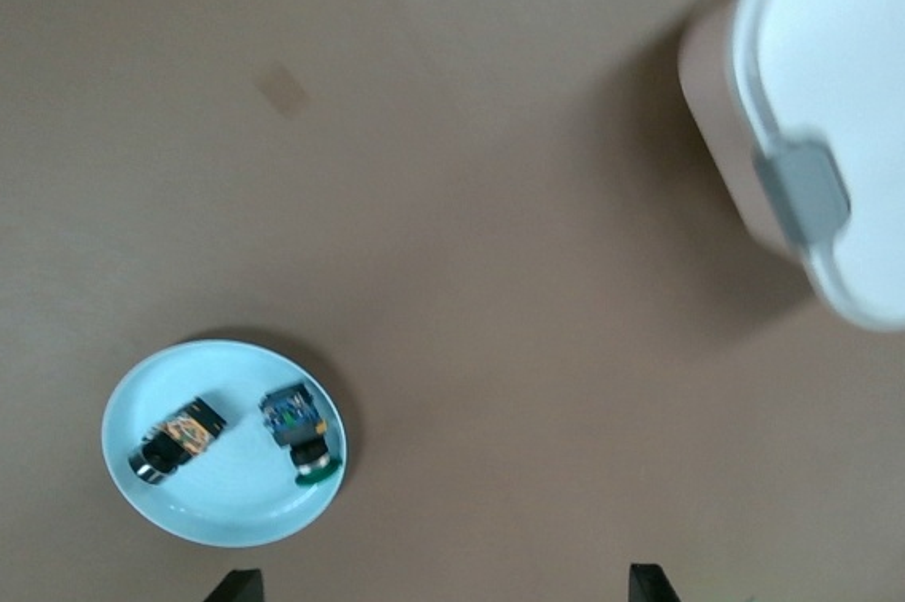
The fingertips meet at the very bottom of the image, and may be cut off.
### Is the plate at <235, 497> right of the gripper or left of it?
Left

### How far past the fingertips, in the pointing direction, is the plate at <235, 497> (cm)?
About 36.0 centimeters

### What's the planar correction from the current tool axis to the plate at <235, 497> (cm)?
Left by 21.1 centimeters, down by 10.3 centimeters

